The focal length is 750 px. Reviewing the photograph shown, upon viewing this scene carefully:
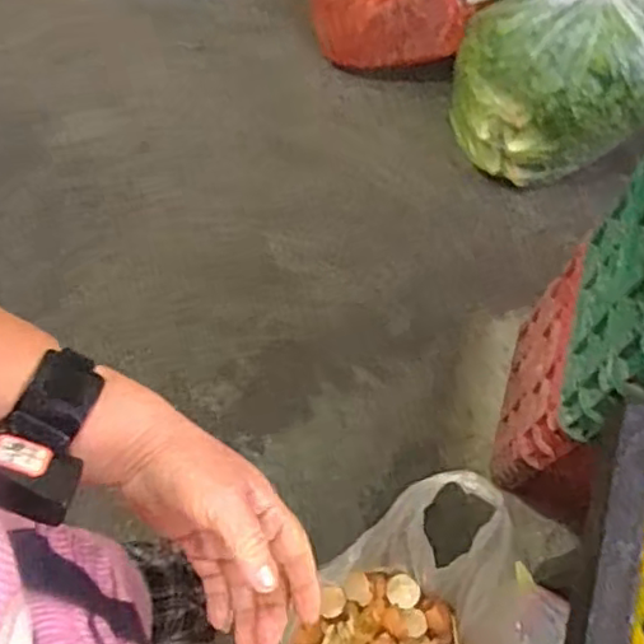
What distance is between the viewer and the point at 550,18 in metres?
1.387

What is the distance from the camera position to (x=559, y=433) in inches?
39.52

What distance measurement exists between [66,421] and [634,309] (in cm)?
65.1

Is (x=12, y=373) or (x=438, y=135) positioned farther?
(x=438, y=135)

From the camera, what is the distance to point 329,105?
168.9 centimetres

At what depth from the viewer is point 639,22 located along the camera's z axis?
4.521 ft

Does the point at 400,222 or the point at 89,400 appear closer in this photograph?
the point at 89,400

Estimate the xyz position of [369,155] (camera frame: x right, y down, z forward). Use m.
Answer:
(0.103, -0.365, 1.648)

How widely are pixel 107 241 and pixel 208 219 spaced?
215 mm

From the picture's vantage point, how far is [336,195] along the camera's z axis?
1.596 meters

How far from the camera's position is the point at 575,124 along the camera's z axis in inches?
56.64

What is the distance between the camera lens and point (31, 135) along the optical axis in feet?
4.946

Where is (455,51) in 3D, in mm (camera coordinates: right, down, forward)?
(281, -574, 1601)

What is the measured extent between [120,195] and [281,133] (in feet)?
1.260

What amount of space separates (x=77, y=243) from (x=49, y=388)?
114.7 centimetres

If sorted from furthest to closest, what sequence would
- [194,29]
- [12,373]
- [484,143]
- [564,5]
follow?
1. [194,29]
2. [484,143]
3. [564,5]
4. [12,373]

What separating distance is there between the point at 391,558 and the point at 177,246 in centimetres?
81.7

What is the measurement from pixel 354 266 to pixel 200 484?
1.142 metres

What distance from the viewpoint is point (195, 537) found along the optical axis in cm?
45.1

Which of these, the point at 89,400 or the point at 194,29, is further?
the point at 194,29

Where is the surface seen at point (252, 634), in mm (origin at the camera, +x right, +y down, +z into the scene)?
(-41, 181, 435)

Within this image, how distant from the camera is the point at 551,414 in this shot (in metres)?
1.020

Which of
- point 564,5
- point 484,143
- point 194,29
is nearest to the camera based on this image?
point 564,5
